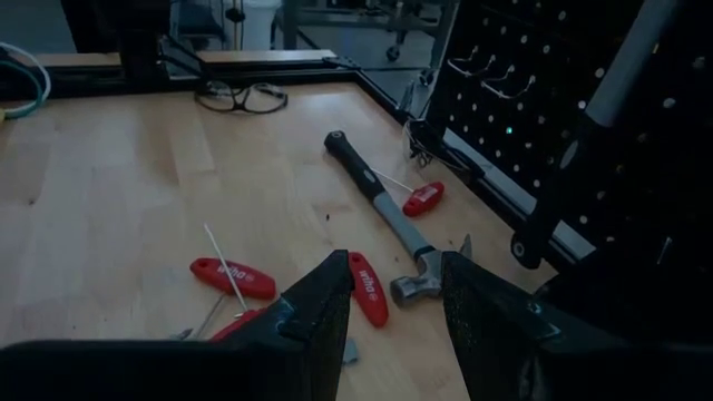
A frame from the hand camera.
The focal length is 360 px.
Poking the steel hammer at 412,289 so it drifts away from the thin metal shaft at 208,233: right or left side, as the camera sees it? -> Left.
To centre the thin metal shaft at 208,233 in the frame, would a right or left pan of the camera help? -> Left.
